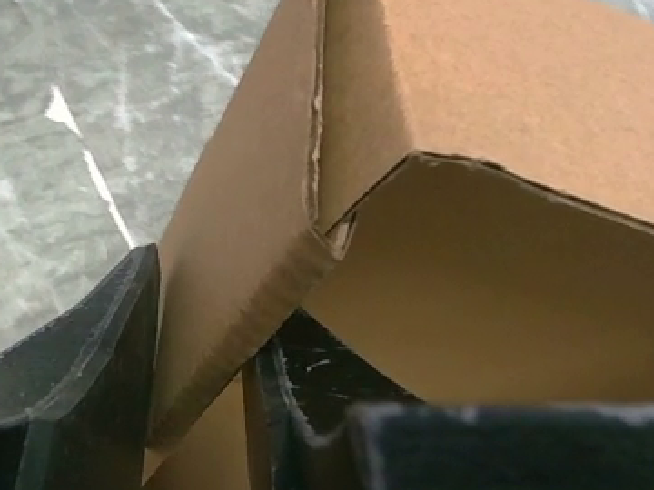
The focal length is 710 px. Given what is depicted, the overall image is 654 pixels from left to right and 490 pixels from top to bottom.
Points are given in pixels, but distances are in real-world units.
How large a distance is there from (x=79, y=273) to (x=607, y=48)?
0.20 m

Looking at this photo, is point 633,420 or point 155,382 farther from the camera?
point 155,382

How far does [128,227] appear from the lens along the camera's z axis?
0.27 m

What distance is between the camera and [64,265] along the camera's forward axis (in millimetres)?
253

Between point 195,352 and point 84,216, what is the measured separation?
172 millimetres

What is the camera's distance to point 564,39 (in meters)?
0.11

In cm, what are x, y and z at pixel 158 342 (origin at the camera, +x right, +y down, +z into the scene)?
(-3.3, 1.9, 14.0)

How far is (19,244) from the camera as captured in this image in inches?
9.81

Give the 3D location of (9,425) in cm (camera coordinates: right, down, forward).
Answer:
(-2.4, 1.4, 5.2)

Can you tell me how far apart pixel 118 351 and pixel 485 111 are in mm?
57

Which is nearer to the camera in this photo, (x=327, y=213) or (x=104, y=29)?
(x=327, y=213)

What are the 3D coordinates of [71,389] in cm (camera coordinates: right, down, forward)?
(-2.8, 1.6, 7.7)

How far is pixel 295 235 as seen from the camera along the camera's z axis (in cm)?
8.5

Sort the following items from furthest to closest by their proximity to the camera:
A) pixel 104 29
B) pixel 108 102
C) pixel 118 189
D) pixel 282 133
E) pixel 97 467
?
pixel 104 29 → pixel 108 102 → pixel 118 189 → pixel 282 133 → pixel 97 467

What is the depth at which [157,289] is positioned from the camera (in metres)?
0.14

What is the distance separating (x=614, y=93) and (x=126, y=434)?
3.35 inches

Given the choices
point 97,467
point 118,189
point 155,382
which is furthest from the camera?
point 118,189

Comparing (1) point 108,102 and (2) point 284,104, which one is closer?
(2) point 284,104

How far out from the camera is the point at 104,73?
1.022ft

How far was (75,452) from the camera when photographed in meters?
0.07

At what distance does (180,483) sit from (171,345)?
0.10 m

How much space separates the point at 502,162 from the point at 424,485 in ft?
0.17

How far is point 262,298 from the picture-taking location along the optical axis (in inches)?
3.70
